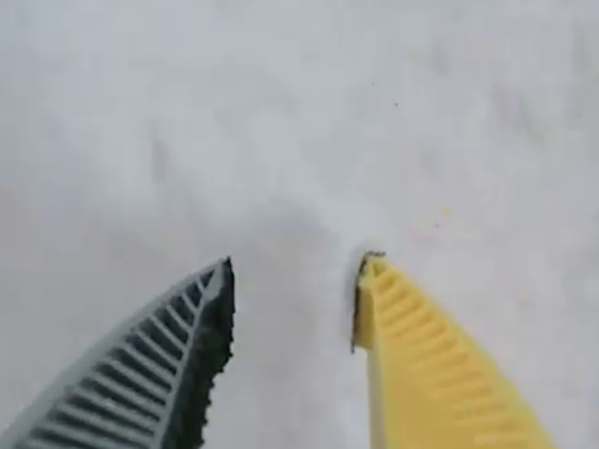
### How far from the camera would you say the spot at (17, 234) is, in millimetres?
157mm

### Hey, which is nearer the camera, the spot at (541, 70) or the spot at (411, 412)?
the spot at (411, 412)

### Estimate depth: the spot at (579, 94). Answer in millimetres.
137mm

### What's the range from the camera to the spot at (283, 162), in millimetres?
148mm

